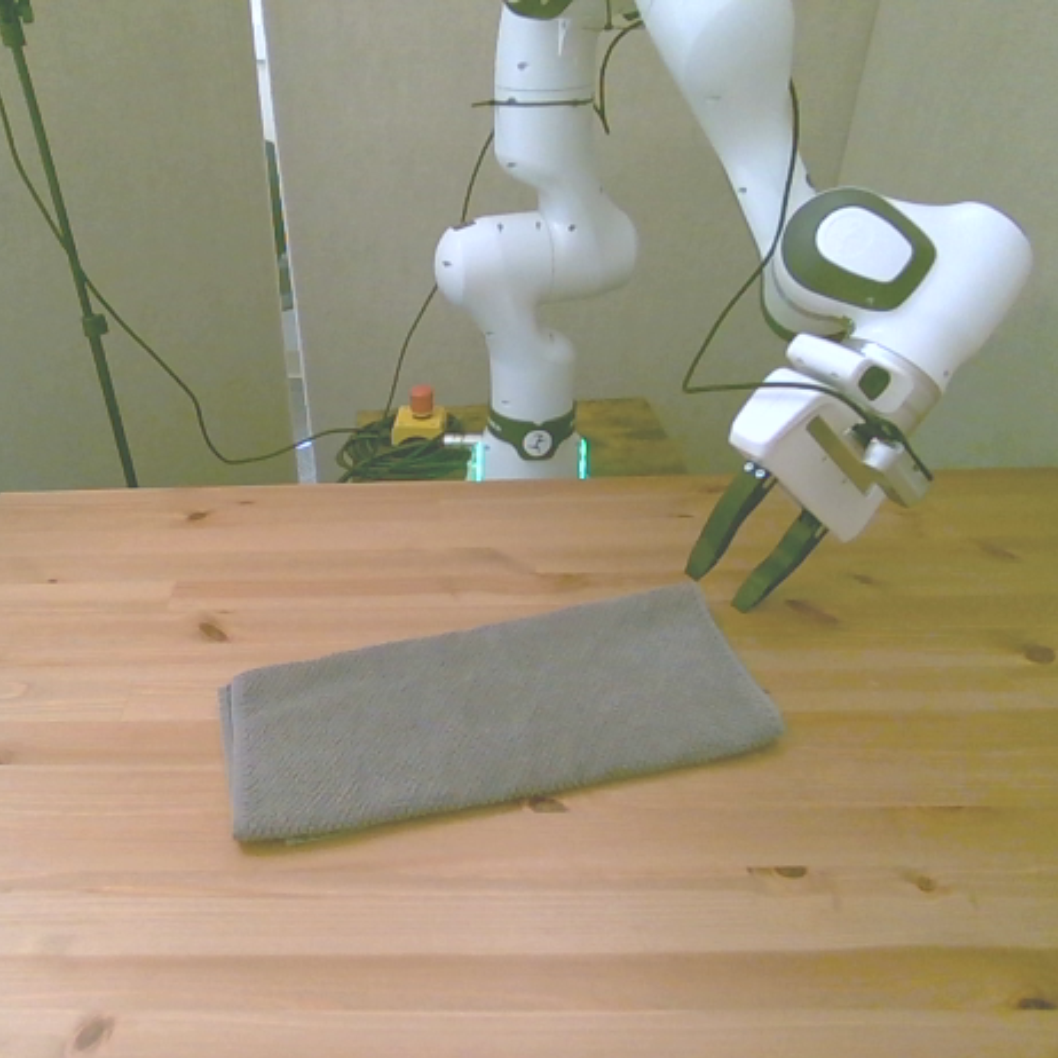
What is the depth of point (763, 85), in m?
0.764
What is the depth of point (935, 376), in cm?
68.0
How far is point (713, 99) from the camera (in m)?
0.770
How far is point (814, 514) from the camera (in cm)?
77.7
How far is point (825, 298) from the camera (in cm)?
70.3
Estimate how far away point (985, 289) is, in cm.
66.5
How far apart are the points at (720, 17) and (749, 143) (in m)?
0.122
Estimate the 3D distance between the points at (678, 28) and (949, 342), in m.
0.331
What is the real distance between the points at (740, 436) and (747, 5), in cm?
34.3
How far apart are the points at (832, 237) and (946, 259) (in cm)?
8.3
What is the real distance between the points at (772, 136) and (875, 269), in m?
0.204
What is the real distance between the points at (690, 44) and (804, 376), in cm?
29.7
